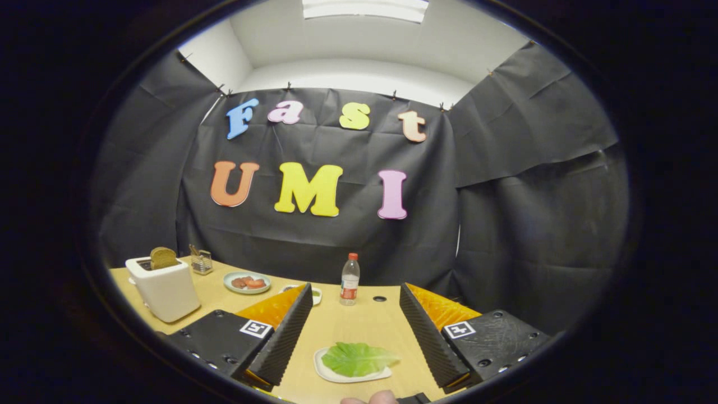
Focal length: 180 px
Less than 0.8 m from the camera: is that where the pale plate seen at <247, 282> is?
yes
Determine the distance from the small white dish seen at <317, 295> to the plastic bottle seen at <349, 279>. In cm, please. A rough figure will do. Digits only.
17
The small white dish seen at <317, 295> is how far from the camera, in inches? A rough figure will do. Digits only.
23
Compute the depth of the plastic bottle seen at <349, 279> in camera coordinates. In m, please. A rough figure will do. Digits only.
0.56
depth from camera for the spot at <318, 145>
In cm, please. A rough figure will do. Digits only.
99
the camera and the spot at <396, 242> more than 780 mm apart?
yes
